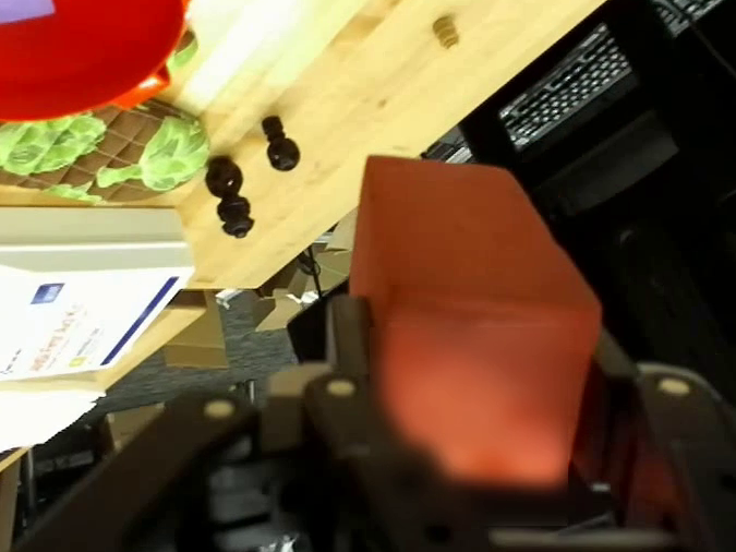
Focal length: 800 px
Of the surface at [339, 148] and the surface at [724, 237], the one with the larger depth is the surface at [724, 237].
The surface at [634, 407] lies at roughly 13.1 centimetres from the camera.
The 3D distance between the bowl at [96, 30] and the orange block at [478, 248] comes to 30.2 centimetres.
